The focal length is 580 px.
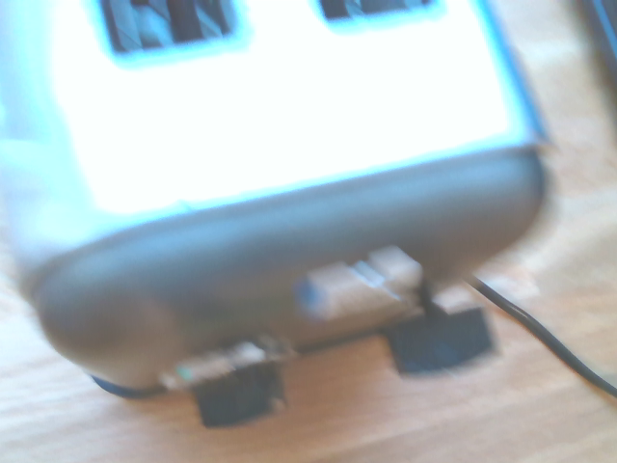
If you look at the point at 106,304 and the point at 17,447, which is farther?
the point at 17,447

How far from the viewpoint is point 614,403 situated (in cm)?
32.7

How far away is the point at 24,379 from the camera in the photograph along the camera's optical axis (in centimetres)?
28.1

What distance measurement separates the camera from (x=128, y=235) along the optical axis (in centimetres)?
14.0

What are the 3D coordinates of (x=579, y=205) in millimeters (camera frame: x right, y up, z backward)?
(164, 16, -355)

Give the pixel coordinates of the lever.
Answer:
(442, 343)

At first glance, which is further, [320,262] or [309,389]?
[309,389]

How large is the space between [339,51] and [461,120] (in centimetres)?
3.7

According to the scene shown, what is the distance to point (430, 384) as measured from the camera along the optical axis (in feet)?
1.026

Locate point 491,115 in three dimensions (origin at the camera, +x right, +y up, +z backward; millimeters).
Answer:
(49, 32, -159)

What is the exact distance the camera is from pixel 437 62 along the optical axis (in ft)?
0.523

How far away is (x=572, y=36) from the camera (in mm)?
392

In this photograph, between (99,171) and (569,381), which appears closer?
(99,171)

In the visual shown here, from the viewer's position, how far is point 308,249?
0.152 meters

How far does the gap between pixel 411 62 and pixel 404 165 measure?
1.16 inches

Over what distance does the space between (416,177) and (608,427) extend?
0.818 ft

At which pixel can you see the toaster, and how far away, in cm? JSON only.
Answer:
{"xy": [279, 145], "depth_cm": 14.7}

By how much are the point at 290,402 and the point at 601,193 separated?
0.744ft

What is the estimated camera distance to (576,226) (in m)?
0.351
